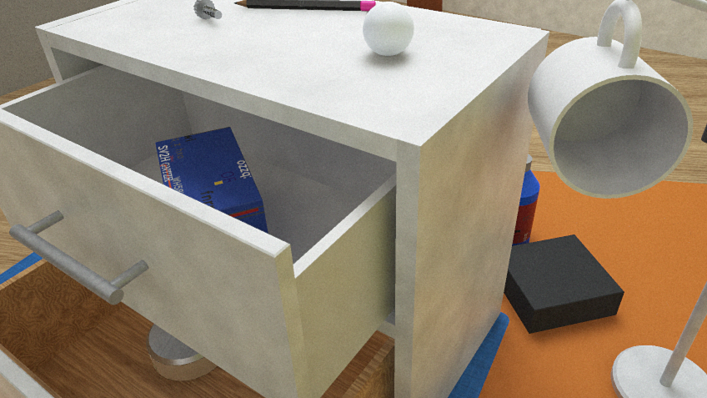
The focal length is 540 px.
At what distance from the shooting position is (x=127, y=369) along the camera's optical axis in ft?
1.962

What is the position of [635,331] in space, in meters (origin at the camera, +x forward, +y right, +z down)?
(0.635, 0.330, 0.155)

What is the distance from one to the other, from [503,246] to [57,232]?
16.45 inches

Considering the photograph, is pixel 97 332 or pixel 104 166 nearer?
pixel 104 166

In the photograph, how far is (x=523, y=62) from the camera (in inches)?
16.74

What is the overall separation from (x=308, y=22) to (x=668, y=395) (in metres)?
0.513

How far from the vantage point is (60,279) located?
589 mm

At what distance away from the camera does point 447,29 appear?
471mm

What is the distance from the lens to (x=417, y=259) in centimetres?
37.0

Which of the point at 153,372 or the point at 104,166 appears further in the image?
the point at 153,372

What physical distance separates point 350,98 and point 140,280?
20.3 cm

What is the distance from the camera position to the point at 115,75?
22.23 inches

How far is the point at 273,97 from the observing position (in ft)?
1.235

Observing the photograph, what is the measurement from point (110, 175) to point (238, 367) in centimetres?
15.3

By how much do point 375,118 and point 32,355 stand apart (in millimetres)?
487

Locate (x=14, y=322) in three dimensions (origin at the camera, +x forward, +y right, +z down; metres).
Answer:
(0.561, -0.347, 0.126)

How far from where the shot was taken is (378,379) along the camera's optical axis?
1.505ft

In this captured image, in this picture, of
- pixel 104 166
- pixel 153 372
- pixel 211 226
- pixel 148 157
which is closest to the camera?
pixel 211 226

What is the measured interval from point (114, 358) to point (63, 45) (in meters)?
0.337

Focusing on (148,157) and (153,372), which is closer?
(153,372)

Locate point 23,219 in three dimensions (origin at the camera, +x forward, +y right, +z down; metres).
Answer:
(0.496, -0.299, 0.018)

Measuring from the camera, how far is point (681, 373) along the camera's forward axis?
57.2 centimetres

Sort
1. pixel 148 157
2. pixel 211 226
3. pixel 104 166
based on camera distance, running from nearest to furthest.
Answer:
pixel 211 226 → pixel 104 166 → pixel 148 157
